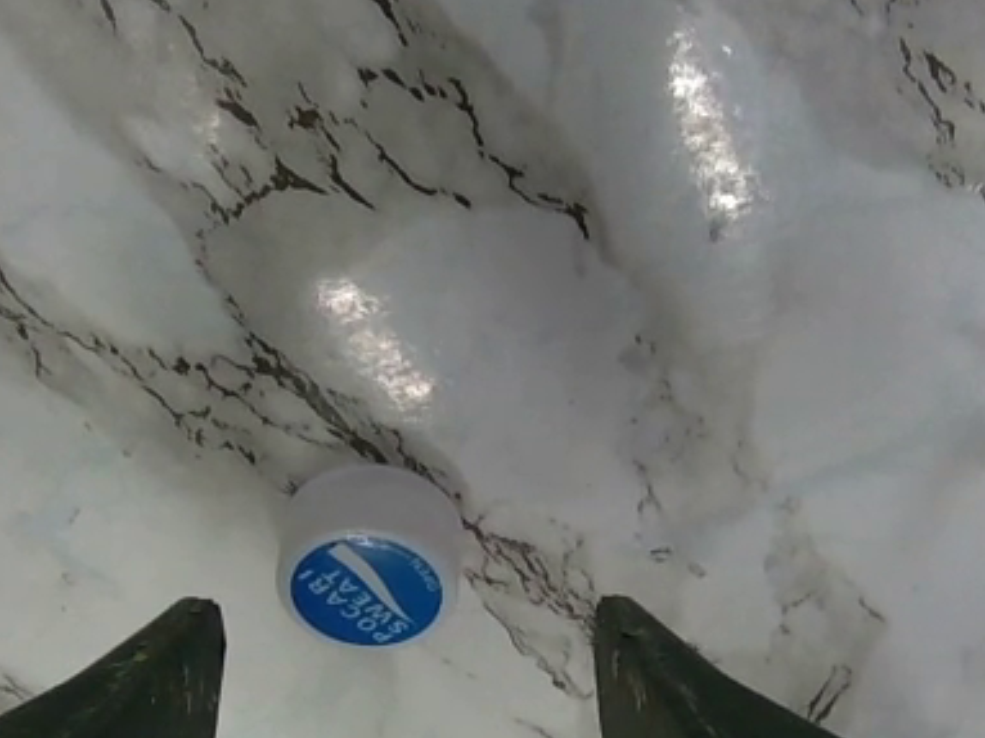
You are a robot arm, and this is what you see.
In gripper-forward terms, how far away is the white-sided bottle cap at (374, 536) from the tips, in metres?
0.014 m

